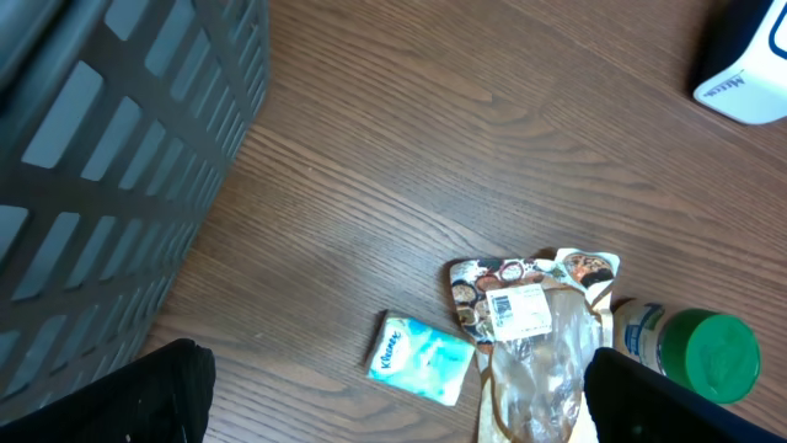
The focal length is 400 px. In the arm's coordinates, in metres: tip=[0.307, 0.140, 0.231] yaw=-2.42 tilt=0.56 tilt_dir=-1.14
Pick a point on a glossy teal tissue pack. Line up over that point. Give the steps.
Glossy teal tissue pack: pixel (419, 357)
Spot straight below the gripper: (341, 286)
Error right in the image ≈ 0.061 m
Error up in the image ≈ -0.052 m
Image right, in the arm's axes = (cos(yaw), sin(yaw)) = (cos(-2.42), sin(-2.42)) = (-0.751, -0.661)
Image up, in the arm's axes = (-sin(yaw), cos(yaw)) = (0.661, -0.751)
Move = error right × image right + error up × image up = 0.061 × (-0.751, -0.661) + (-0.052) × (0.661, -0.751) = (-0.080, -0.001) m
Target = tip + move = (0.307, 0.140) + (-0.080, -0.001) = (0.227, 0.139) m
Distance to move = √((-0.080)² + (-0.001)²) = 0.080 m
Already lined up (within 0.02 m)? 0.080 ≥ 0.02, so no
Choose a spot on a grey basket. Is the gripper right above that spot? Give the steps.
Grey basket: pixel (135, 79)
Spot straight below the gripper: (341, 286)
Error right in the image ≈ -0.077 m
Error up in the image ≈ 0.081 m
Image right, in the arm's axes = (cos(yaw), sin(yaw)) = (cos(-2.42), sin(-2.42)) = (-0.751, -0.661)
Image up, in the arm's axes = (-sin(yaw), cos(yaw)) = (0.661, -0.751)
Move = error right × image right + error up × image up = -0.077 × (-0.751, -0.661) + 0.081 × (0.661, -0.751) = (0.111, -0.010) m
Target = tip + move = (0.307, 0.140) + (0.111, -0.010) = (0.418, 0.130) m
Distance to move = √(0.111² + (-0.010)²) = 0.111 m
Lined up (within 0.02 m)? 0.111 ≥ 0.02, so no
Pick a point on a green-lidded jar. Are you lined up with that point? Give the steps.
Green-lidded jar: pixel (695, 343)
Spot straight below the gripper: (341, 286)
Error right in the image ≈ 0.253 m
Error up in the image ≈ -0.036 m
Image right, in the arm's axes = (cos(yaw), sin(yaw)) = (cos(-2.42), sin(-2.42)) = (-0.751, -0.661)
Image up, in the arm's axes = (-sin(yaw), cos(yaw)) = (0.661, -0.751)
Move = error right × image right + error up × image up = 0.253 × (-0.751, -0.661) + (-0.036) × (0.661, -0.751) = (-0.214, -0.140) m
Target = tip + move = (0.307, 0.140) + (-0.214, -0.140) = (0.093, 0.000) m
Distance to move = √((-0.214)² + (-0.140)²) = 0.256 m
Lined up (within 0.02 m)? 0.256 ≥ 0.02, so no
